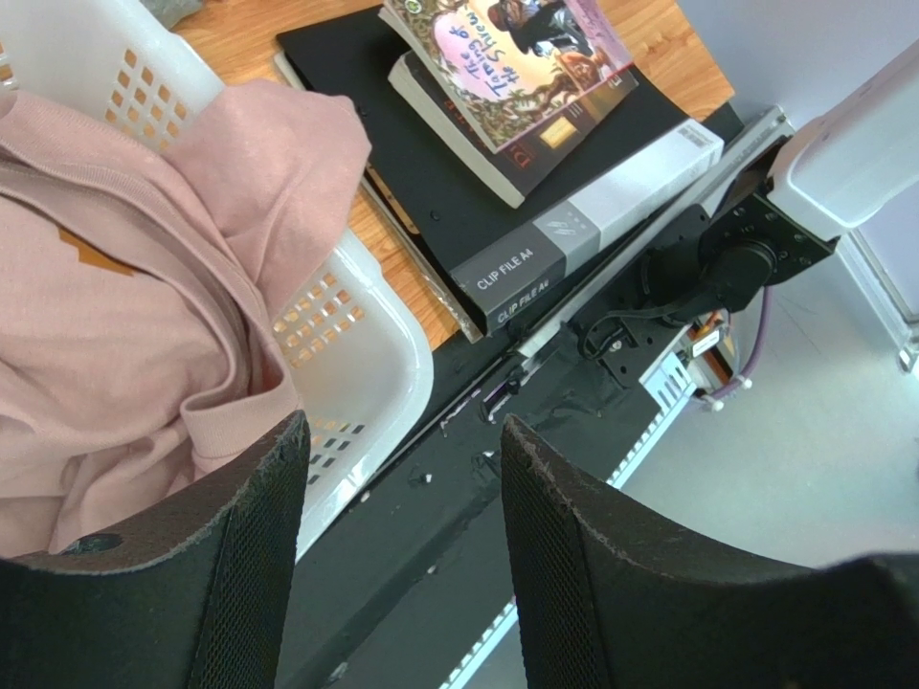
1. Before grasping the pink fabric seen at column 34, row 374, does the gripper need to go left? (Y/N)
Y.
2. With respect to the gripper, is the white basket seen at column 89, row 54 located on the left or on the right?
The white basket seen at column 89, row 54? left.
